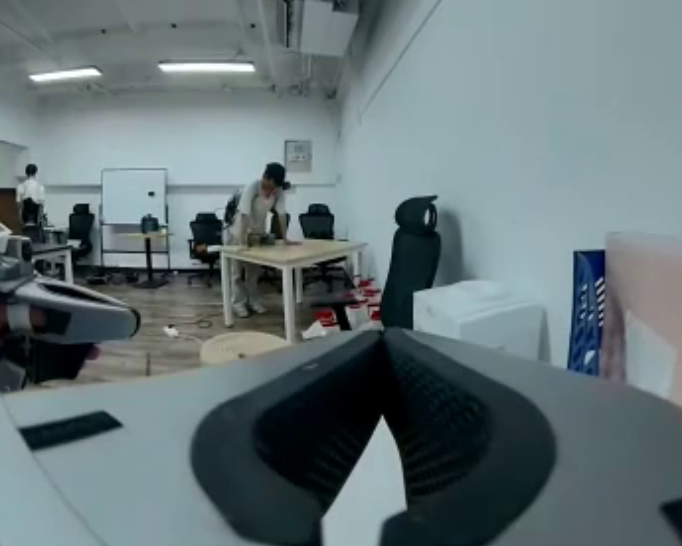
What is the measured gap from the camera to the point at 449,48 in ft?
3.363

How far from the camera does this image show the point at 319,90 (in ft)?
14.773

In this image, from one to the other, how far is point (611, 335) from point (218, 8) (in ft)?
14.112

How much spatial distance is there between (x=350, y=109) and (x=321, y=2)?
176.0 centimetres

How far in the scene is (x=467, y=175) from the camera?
1088 mm

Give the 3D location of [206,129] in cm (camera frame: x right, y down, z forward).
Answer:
(-237.4, -229.4, 456.6)

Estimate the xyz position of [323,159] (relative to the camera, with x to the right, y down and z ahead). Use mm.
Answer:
(-343, -1927, 4917)

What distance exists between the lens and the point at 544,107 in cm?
61.7

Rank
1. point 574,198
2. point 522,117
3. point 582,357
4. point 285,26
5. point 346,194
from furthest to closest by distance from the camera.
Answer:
point 346,194, point 285,26, point 522,117, point 574,198, point 582,357

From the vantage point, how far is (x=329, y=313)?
1.888 metres

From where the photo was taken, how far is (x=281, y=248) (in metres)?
2.807

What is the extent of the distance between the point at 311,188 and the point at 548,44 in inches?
185.16

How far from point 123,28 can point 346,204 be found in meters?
4.050

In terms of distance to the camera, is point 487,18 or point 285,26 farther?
point 285,26

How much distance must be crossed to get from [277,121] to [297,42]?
7.007 feet

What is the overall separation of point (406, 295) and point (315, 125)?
4360 millimetres

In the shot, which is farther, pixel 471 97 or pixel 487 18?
pixel 471 97

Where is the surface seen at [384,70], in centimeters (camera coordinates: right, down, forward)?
(32.2, -162.3, 202.9)

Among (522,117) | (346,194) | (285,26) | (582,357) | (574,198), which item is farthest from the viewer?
(346,194)

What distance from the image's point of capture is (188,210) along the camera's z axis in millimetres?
4885

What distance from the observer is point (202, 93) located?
438.9cm

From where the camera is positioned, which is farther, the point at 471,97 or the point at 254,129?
the point at 254,129

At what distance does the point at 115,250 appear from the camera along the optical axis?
188.94 inches
